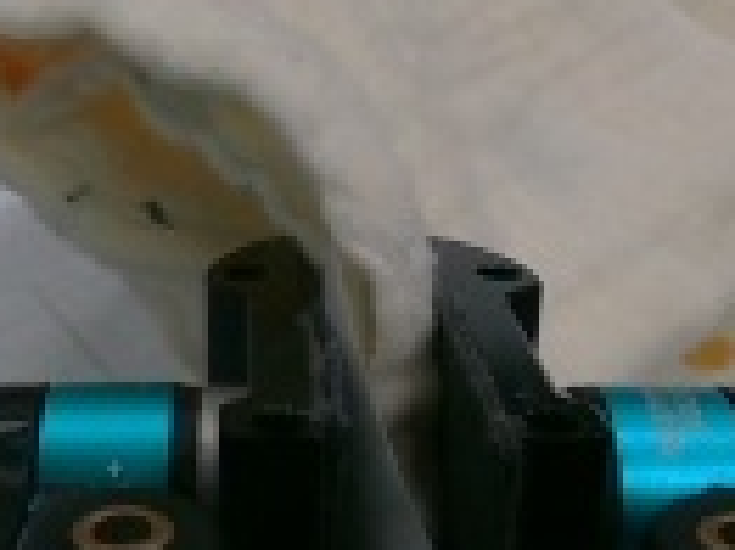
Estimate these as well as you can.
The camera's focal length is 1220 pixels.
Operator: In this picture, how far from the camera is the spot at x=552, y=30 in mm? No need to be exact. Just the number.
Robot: 186
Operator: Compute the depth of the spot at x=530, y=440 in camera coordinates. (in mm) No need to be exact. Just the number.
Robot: 78
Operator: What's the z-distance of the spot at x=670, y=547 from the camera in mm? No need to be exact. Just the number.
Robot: 71
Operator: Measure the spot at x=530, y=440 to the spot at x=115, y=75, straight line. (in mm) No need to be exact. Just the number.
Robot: 55
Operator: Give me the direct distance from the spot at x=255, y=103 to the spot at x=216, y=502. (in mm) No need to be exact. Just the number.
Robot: 38
